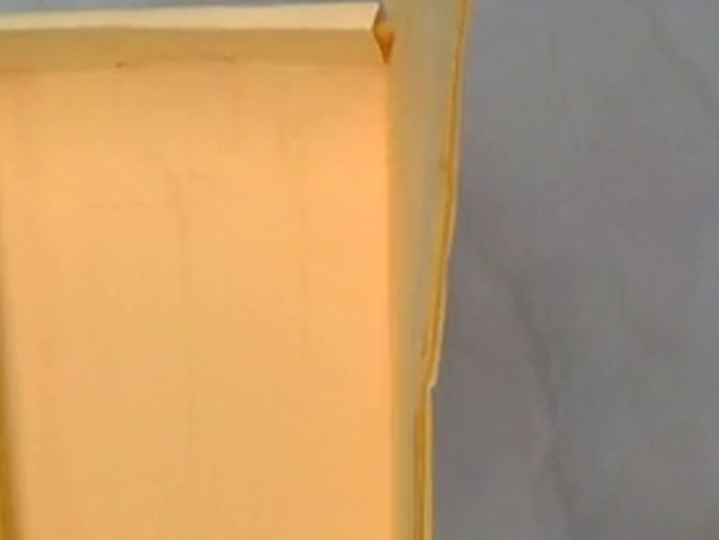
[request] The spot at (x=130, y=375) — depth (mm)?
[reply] 230 millimetres.
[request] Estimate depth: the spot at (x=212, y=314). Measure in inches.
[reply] It's roughly 8.9 inches from the lens.
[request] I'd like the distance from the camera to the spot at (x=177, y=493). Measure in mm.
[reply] 232 millimetres or so.
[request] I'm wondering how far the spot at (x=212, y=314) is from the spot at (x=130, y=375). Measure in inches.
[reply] Best guess: 0.9 inches.
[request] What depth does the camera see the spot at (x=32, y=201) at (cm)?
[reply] Looks like 22.7 centimetres.
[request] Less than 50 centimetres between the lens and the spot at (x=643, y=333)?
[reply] Yes.
